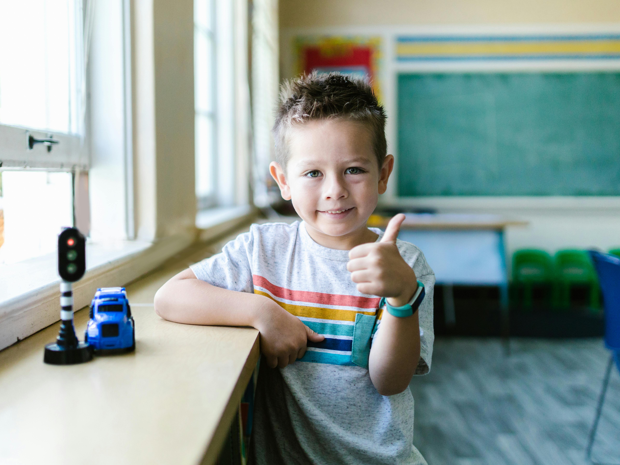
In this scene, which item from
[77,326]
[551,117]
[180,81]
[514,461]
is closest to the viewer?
[77,326]

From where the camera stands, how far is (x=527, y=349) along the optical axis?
3.53m

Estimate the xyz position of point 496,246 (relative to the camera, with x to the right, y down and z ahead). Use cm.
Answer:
(129, 10, 372)

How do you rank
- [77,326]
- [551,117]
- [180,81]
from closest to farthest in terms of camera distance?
[77,326], [180,81], [551,117]

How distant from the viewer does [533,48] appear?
4.82 metres

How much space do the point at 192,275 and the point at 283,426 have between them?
0.33 m

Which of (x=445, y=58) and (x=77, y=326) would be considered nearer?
(x=77, y=326)

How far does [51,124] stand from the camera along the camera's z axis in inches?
48.7

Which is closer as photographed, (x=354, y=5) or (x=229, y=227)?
(x=229, y=227)

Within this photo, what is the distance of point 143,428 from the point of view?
52 centimetres

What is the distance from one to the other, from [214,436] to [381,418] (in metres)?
0.51

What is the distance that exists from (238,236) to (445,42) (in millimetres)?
4378

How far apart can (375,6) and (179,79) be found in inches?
148

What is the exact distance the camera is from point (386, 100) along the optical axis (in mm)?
4906

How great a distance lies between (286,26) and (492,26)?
186 centimetres

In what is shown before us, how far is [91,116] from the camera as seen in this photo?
139 cm

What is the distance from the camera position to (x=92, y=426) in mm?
527

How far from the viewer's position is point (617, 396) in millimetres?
2711

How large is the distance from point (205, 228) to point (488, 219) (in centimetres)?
238

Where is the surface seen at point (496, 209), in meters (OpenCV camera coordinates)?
(1.71, -0.21, 4.95)

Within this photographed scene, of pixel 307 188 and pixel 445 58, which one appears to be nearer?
pixel 307 188

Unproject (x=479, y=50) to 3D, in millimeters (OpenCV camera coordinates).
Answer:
(1524, -1631, 4839)

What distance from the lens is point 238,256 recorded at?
1.01 m
